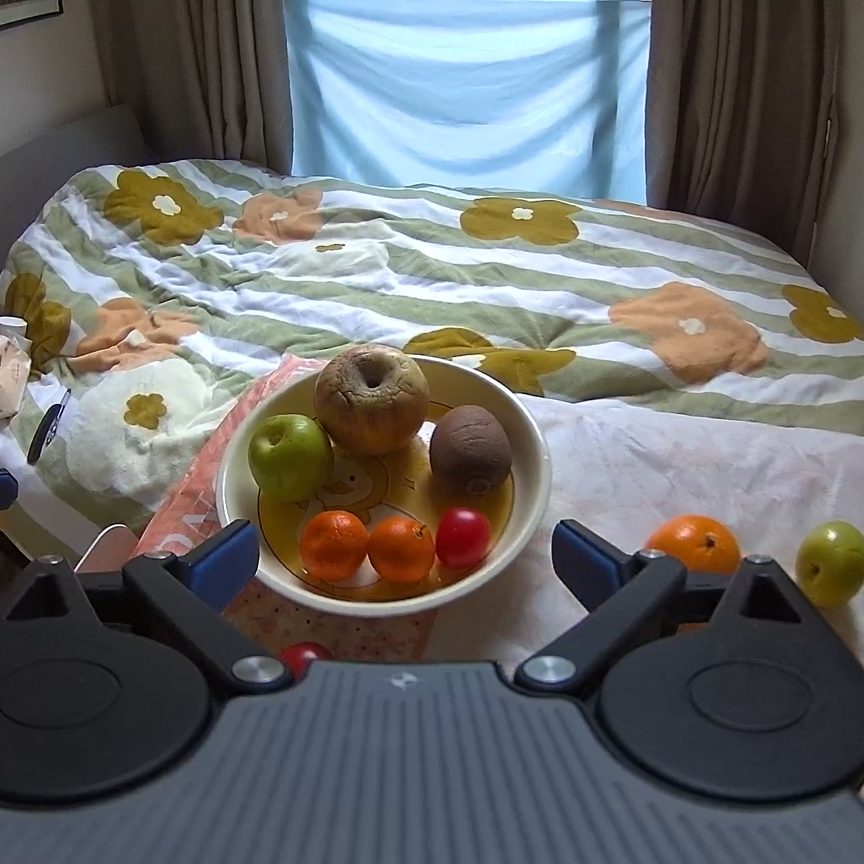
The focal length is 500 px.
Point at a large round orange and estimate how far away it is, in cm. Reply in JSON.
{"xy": [334, 538], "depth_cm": 24.8}
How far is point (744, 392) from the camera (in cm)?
62.2
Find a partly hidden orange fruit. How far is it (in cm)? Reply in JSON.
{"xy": [401, 544], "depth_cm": 24.4}
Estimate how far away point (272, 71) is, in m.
1.23
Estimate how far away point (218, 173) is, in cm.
128.6
